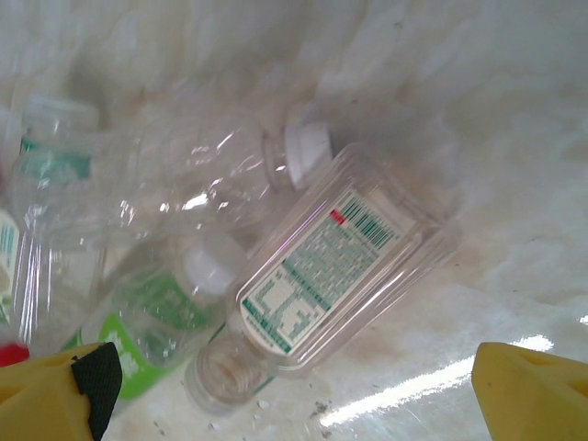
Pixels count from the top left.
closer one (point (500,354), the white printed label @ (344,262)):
point (500,354)
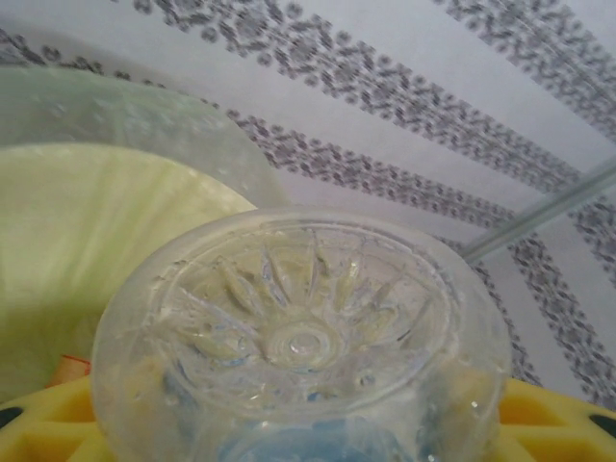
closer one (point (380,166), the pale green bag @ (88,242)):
the pale green bag @ (88,242)
